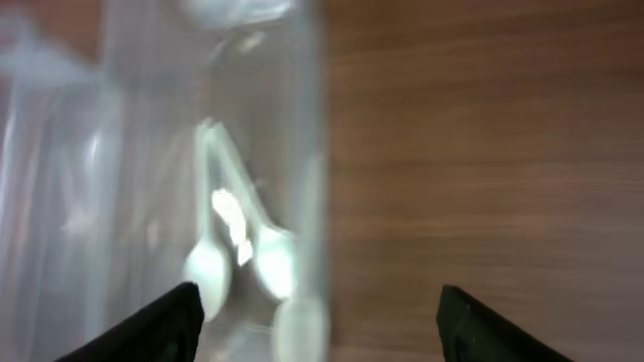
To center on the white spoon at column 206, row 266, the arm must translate left.
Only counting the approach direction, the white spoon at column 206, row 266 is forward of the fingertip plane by 15 centimeters.
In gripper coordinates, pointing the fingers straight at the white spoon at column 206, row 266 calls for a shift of 9 centimeters left and 11 centimeters down.
